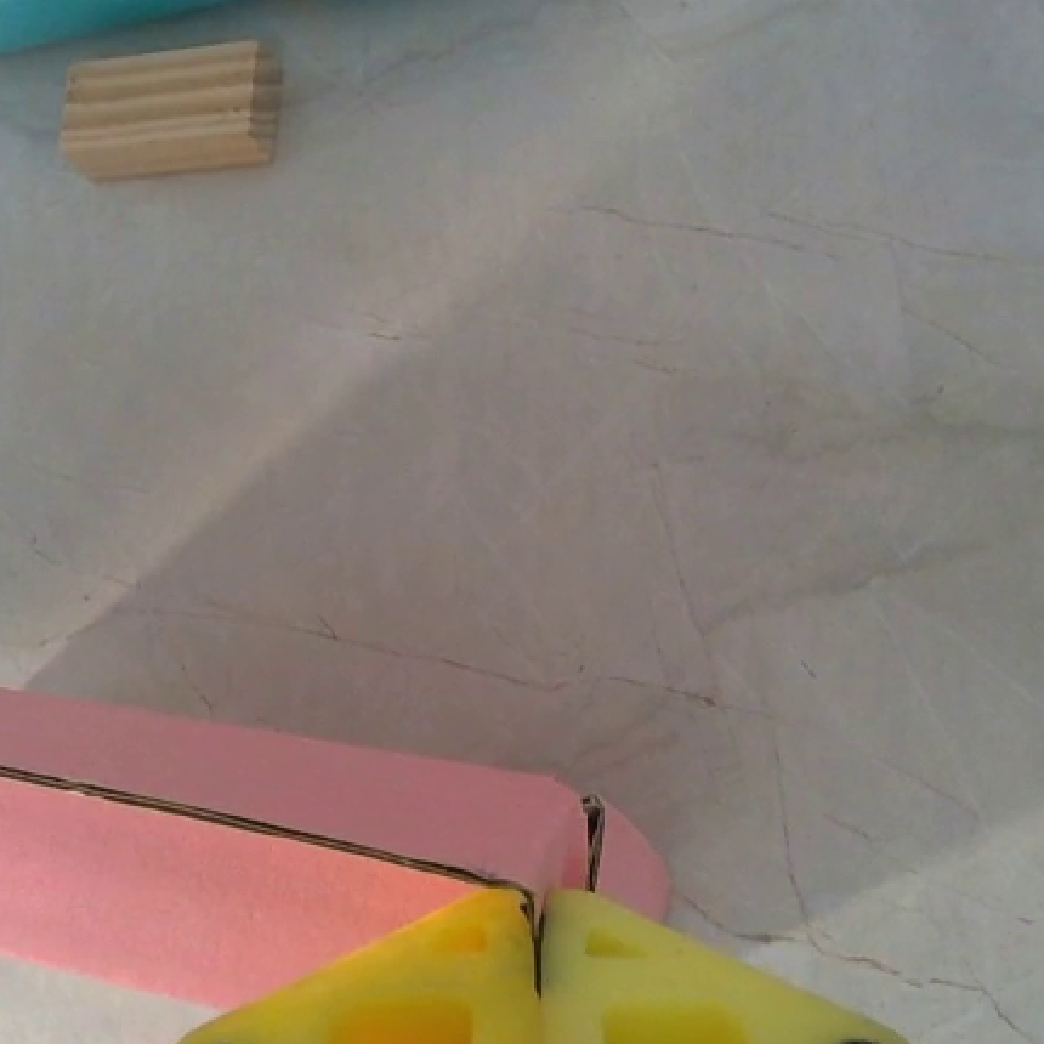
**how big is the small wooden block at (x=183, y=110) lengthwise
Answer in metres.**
About 0.062 m

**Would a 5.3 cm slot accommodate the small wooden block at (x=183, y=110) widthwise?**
Yes

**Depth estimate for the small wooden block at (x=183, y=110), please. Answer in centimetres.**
About 25.9 cm

